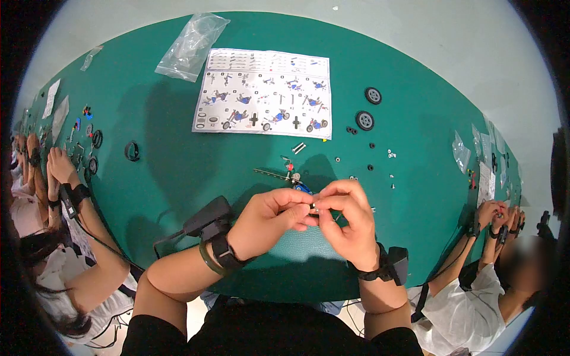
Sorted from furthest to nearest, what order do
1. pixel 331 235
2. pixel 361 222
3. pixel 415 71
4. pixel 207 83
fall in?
1. pixel 415 71
2. pixel 207 83
3. pixel 331 235
4. pixel 361 222

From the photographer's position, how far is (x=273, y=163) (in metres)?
0.28

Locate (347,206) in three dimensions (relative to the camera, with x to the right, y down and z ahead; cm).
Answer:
(7.0, 3.7, 20.1)

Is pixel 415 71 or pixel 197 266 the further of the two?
pixel 415 71

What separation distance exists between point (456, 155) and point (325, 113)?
15.60 inches

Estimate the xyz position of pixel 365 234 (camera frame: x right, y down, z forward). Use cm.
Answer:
(9.7, 7.5, 20.3)

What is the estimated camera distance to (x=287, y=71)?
0.969 ft

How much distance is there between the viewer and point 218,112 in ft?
0.89

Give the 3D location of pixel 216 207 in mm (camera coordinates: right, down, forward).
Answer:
(-90, 43, 219)

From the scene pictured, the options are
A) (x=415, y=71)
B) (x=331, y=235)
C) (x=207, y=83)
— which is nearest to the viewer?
(x=331, y=235)

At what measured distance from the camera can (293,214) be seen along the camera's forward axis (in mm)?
219

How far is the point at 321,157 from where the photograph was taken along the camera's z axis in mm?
294

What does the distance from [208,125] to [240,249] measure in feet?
0.64

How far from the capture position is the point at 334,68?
307 millimetres

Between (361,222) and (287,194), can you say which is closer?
(361,222)

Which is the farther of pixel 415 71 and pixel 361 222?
pixel 415 71

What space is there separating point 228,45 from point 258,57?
0.255 feet

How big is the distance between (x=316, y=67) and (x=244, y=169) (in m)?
0.23

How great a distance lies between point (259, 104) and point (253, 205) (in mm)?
169

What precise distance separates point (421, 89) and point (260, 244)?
488 mm

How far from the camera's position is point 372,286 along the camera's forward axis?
0.23 metres

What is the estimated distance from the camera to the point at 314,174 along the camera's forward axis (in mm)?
292

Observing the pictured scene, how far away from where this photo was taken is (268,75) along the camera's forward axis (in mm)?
292
